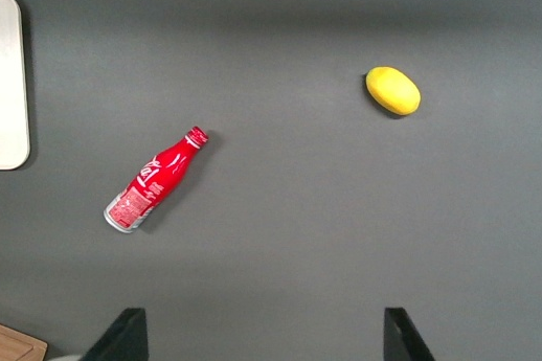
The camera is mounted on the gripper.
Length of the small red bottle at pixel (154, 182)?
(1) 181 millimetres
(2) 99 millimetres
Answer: (1) 181 millimetres
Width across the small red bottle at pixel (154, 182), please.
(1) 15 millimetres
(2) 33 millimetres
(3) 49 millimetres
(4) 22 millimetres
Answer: (3) 49 millimetres
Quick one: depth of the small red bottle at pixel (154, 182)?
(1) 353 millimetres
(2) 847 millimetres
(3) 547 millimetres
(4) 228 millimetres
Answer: (3) 547 millimetres
